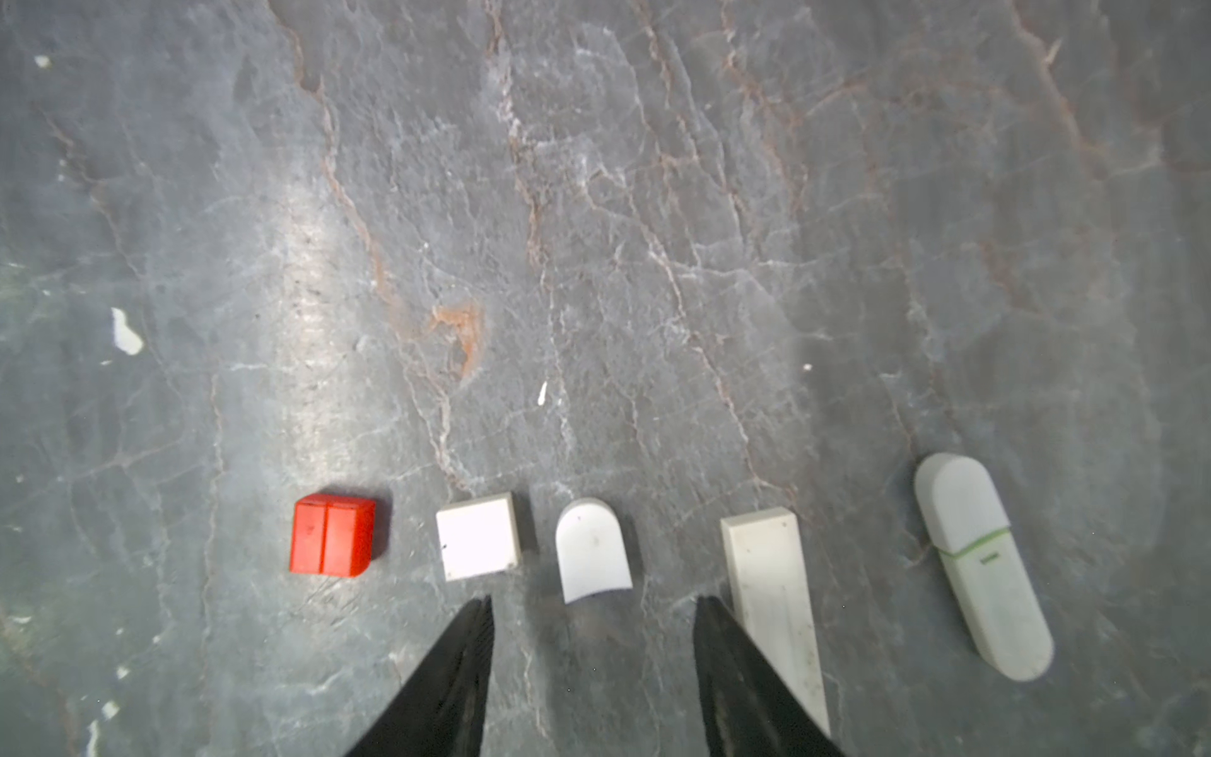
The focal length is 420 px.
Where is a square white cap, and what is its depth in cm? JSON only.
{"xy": [478, 537], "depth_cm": 10.4}
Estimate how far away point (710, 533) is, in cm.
11.4
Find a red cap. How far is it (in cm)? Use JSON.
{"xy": [333, 537], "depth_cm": 10.2}
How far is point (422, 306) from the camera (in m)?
0.110
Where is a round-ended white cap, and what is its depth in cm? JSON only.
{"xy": [593, 549], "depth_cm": 10.5}
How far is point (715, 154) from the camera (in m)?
0.113
